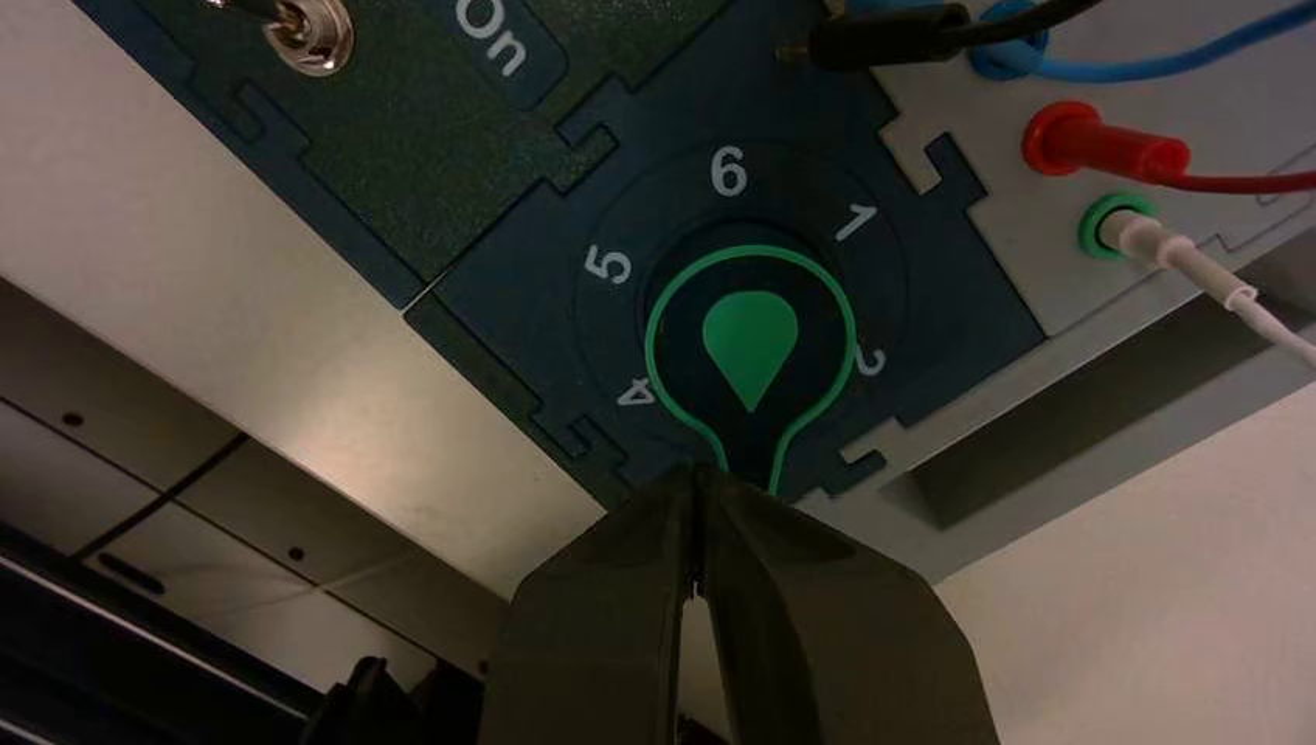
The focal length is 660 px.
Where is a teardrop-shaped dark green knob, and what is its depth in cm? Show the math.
Pixel: (753, 349)
Opposite edges: (694, 428), (806, 257)
Apparent size = sqrt((806 - 694)**2 + (428 - 257)**2) = 204 px
Real size ~ 4.1 cm
Depth = focal length * real size / apparent size = 660 * 4.1 / 204 = 13.3 cm
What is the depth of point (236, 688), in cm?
31.4
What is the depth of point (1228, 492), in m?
0.264
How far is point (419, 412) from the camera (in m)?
0.264
